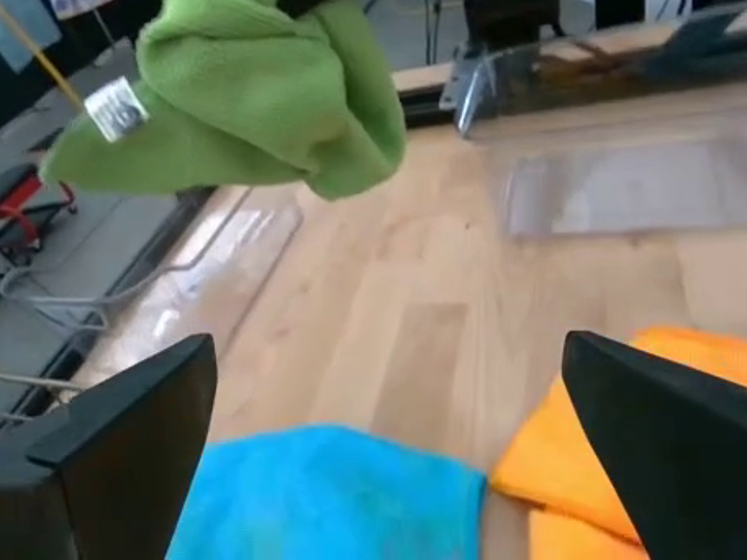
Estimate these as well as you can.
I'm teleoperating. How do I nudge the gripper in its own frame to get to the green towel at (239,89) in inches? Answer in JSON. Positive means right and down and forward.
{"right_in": -2.0, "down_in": -2.0, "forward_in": 5.3}
